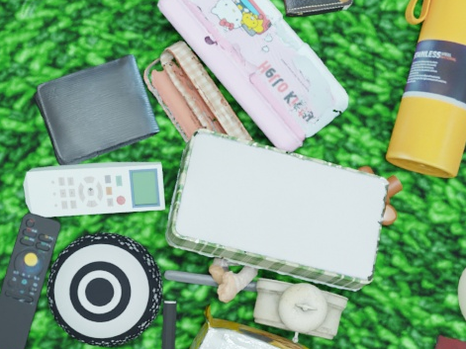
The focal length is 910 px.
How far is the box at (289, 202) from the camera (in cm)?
87.9
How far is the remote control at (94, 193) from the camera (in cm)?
94.6
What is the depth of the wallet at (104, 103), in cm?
94.9
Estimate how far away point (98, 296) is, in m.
0.90
